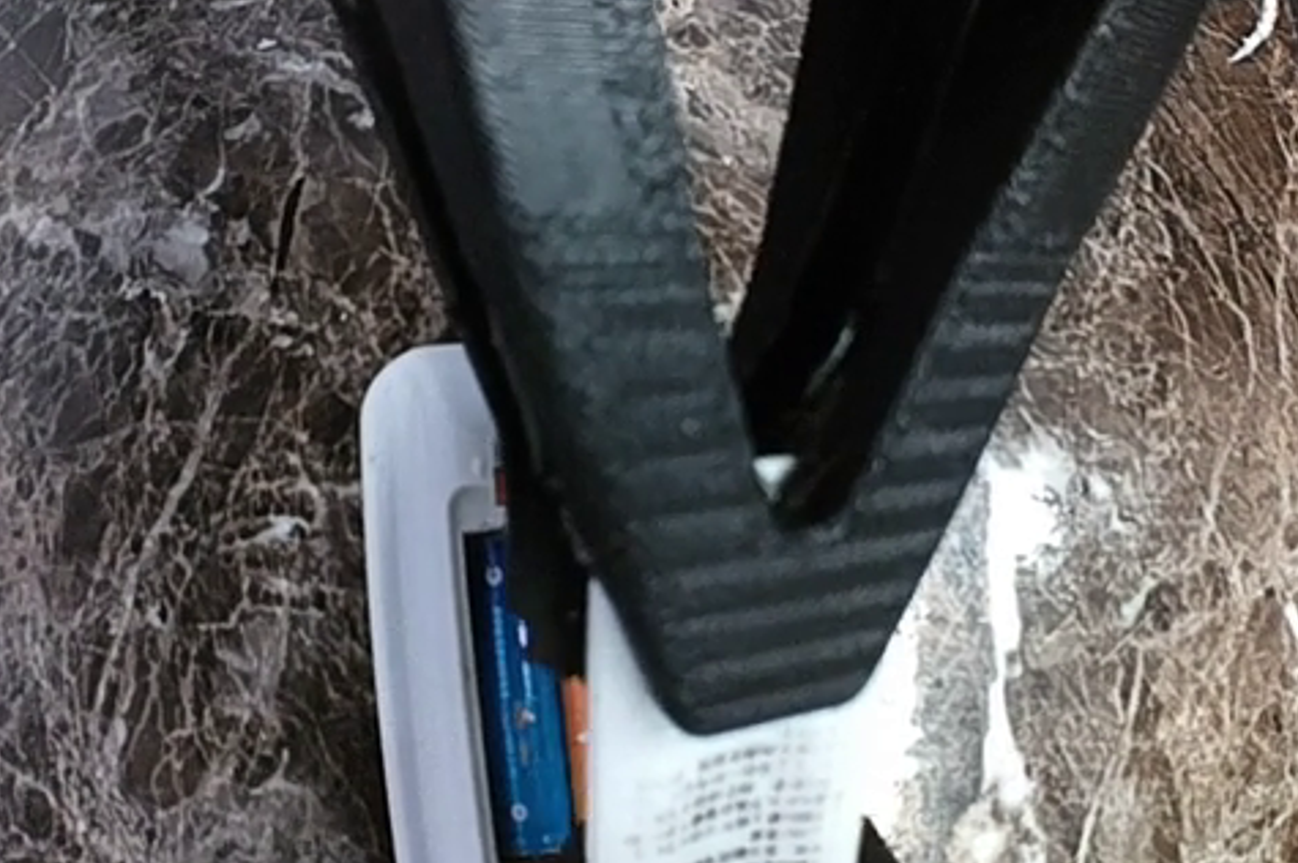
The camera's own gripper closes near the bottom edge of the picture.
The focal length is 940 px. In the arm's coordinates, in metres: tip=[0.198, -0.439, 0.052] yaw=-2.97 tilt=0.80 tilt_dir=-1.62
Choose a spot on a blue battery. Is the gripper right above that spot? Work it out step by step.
Blue battery: at (520, 692)
Spot straight below the gripper: (723, 858)
Gap right in the picture ≈ -0.021 m
Gap up in the picture ≈ 0.019 m
Picture right, in the arm's axes = (cos(yaw), sin(yaw)) = (cos(-2.97), sin(-2.97)) = (-0.985, -0.171)
Picture up, in the arm's axes = (-sin(yaw), cos(yaw)) = (0.171, -0.985)
Move = gap right · picture right + gap up · picture up = -0.021 · (-0.985, -0.171) + 0.019 · (0.171, -0.985) = (0.024, -0.015) m
Goal = tip + move = (0.198, -0.439) + (0.024, -0.015) = (0.222, -0.454) m
Distance to move = √(0.024² + (-0.015)²) = 0.028 m
Lined up (within 0.02 m)? 0.028 ≥ 0.02, so no
